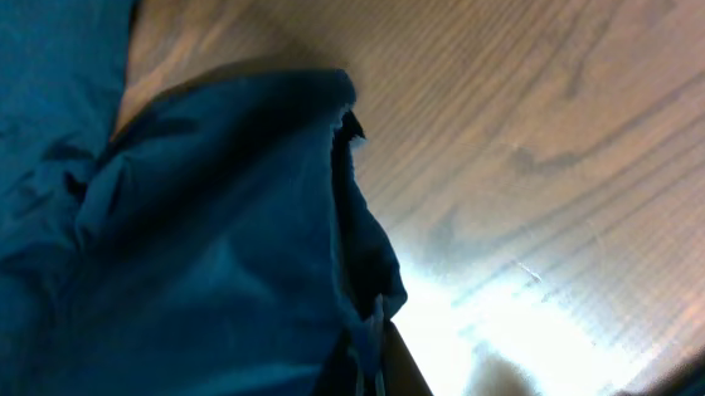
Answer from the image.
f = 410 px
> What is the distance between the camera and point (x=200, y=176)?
265 millimeters
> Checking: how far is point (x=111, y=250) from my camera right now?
273 millimeters
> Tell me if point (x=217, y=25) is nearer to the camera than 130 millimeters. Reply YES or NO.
NO
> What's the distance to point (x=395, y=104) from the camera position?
257 millimeters
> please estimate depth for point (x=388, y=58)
252 millimeters
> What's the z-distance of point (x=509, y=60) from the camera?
249 millimeters
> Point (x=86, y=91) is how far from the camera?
261 millimeters
